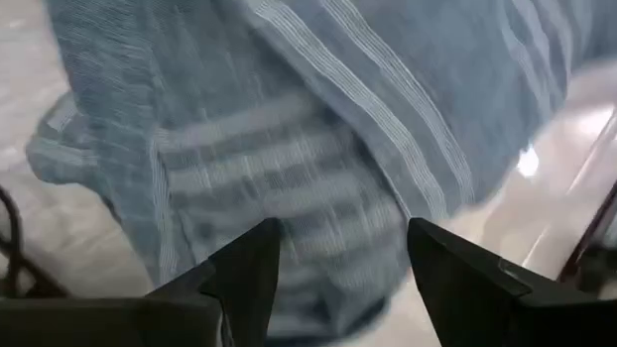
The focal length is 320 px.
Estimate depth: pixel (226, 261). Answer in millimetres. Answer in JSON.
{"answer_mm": 74}
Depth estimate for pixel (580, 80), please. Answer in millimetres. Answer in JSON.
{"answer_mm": 455}
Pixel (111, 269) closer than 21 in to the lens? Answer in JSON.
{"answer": true}
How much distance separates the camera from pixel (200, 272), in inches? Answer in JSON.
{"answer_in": 2.7}
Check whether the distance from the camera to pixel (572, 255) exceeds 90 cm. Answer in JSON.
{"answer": false}
